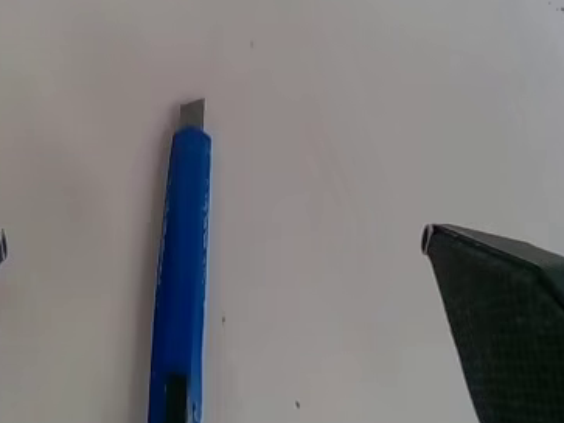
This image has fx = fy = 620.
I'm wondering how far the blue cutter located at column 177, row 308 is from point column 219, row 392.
0.03 metres
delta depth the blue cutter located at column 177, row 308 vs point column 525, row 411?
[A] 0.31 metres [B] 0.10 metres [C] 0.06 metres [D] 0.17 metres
[B] 0.10 metres
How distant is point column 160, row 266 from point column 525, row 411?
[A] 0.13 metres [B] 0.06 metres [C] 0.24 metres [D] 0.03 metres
[A] 0.13 metres
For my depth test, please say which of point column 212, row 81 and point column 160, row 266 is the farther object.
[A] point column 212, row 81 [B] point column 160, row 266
[A] point column 212, row 81
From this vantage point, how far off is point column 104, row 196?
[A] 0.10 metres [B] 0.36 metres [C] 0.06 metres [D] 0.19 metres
[D] 0.19 metres
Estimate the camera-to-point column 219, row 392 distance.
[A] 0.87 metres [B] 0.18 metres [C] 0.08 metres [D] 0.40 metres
[B] 0.18 metres
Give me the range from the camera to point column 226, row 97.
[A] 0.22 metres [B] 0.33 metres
[A] 0.22 metres
